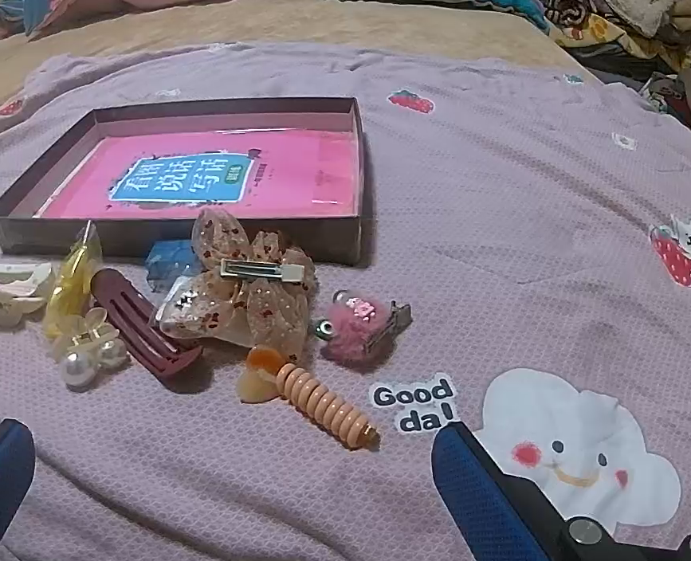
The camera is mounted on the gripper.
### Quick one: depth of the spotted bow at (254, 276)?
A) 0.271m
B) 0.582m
A

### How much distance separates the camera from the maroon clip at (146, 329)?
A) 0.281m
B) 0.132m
A

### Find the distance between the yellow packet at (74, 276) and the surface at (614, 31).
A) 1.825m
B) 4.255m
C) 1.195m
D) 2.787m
A

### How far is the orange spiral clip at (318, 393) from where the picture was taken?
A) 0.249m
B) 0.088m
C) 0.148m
A

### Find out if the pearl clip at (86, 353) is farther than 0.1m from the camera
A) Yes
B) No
A

